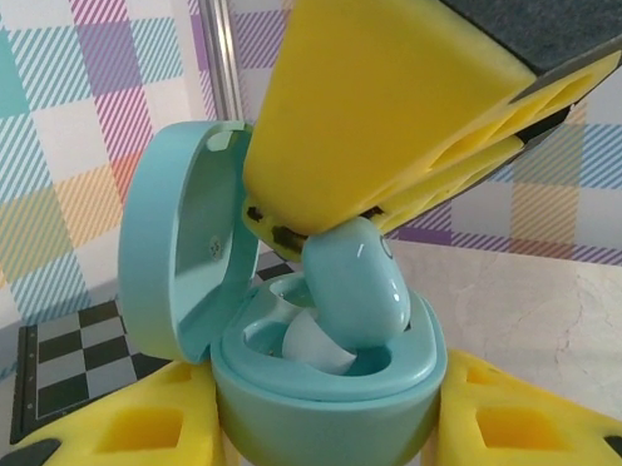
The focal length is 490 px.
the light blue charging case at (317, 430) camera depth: 7.4 centimeters
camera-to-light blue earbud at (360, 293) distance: 7.7 centimeters
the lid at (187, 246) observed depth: 9.1 centimeters
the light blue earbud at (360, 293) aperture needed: 1.5 centimeters
